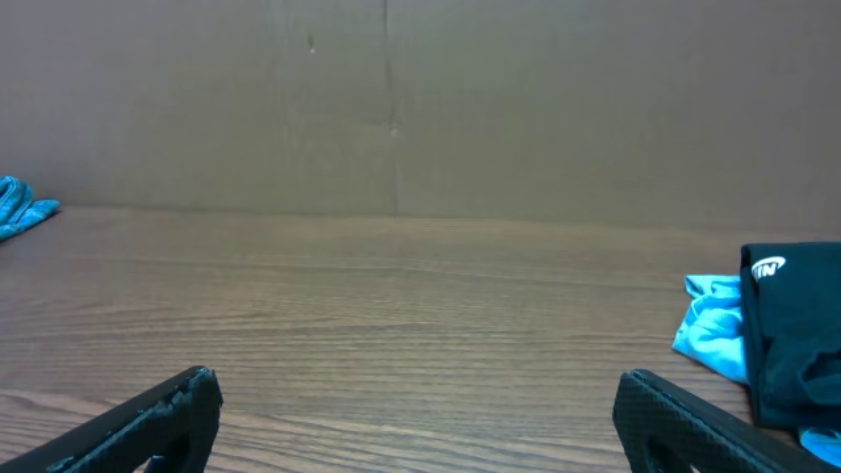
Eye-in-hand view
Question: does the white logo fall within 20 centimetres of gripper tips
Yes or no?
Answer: no

